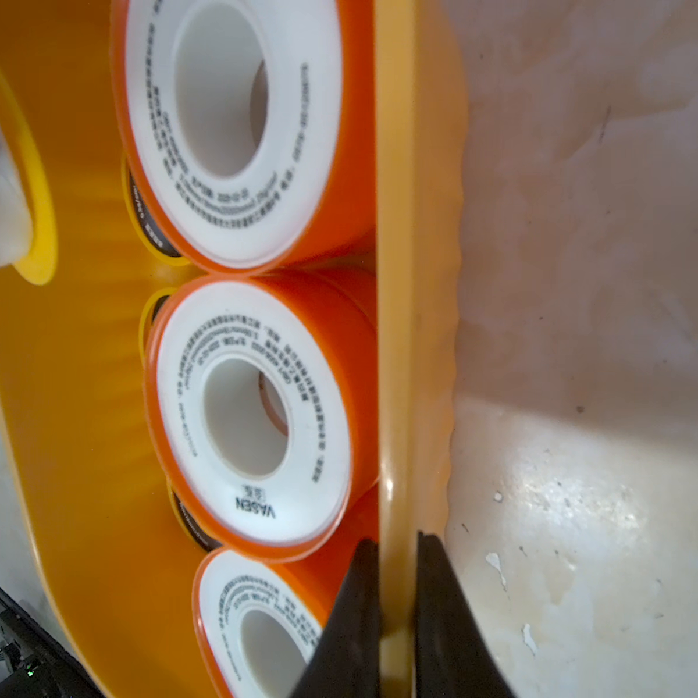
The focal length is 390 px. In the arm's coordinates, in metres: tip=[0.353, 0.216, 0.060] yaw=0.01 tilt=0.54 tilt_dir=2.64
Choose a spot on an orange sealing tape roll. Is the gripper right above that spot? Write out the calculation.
Orange sealing tape roll: pixel (261, 350)
Going straight down, the gripper lands at: (463, 472)
Error right in the picture ≈ -0.040 m
Error up in the picture ≈ 0.046 m
Picture right, in the arm's axes = (cos(yaw), sin(yaw)) = (cos(0.01), sin(0.01)) = (1.000, 0.010)
Picture up, in the arm's axes = (-sin(yaw), cos(yaw)) = (-0.010, 1.000)
Move = error right * picture right + error up * picture up = -0.040 * (1.000, 0.010) + 0.046 * (-0.010, 1.000) = (-0.040, 0.046) m
New position = tip + move = (0.353, 0.216) + (-0.040, 0.046) = (0.313, 0.262) m
Distance to move = sqrt((-0.040)^2 + 0.046^2) = 0.061 m
Lined up (within 0.02 m)? 0.061 >= 0.02, so no
